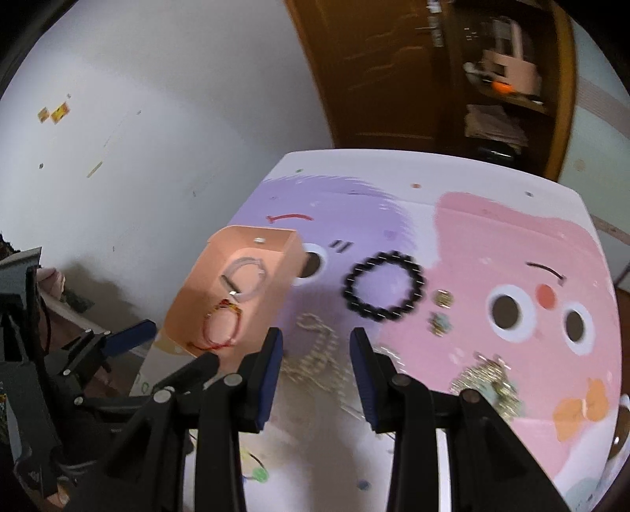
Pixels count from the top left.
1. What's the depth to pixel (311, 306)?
268 millimeters.
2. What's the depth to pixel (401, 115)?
1192 millimeters.
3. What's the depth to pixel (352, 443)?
173 millimeters.
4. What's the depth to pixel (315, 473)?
162 millimeters.
